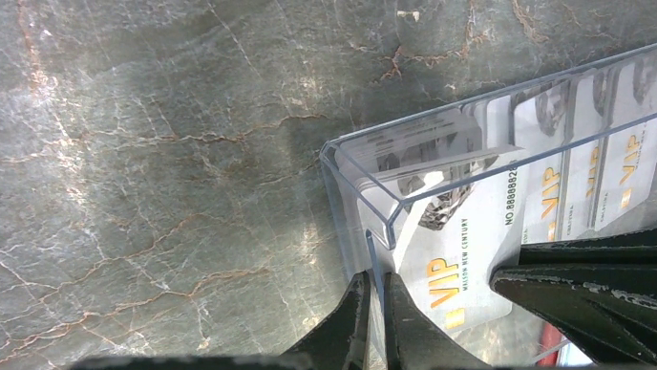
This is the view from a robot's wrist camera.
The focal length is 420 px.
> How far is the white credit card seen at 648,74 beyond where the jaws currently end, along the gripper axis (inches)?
4.4 in
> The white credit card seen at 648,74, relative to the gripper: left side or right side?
right
